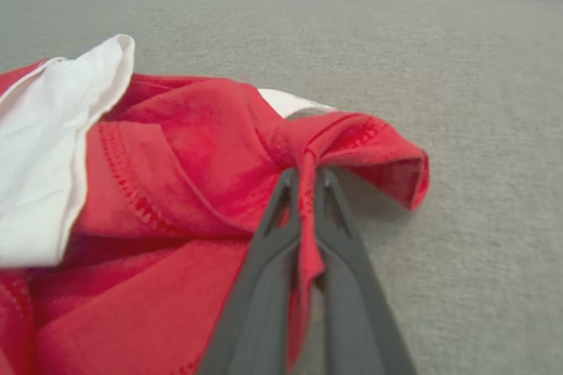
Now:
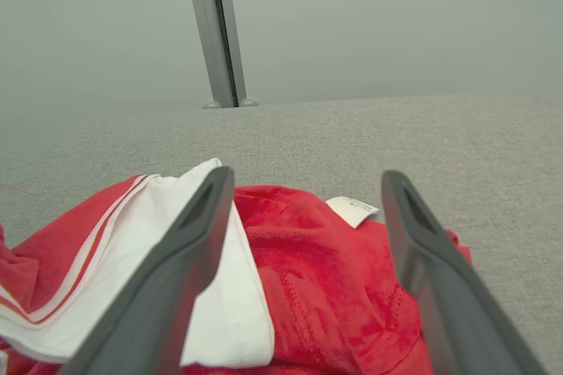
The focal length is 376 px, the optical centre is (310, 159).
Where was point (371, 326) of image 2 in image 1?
moved
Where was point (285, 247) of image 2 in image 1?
moved
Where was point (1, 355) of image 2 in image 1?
moved
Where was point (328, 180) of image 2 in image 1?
[426, 106]
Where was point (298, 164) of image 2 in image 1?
[385, 77]
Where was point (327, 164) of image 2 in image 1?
[427, 83]
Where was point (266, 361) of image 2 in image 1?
moved
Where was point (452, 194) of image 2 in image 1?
out of view
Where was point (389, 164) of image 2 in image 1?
[519, 94]
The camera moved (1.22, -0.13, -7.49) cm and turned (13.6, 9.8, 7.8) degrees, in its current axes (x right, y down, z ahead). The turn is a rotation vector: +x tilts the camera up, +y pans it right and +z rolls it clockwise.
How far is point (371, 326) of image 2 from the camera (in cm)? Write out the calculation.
Match in image 1: it moved, so can't triangulate
Estimated depth ≈ 16.3 cm
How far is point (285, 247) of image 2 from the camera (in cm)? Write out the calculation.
Match in image 1: it moved, so can't triangulate
Estimated depth ≈ 19.5 cm
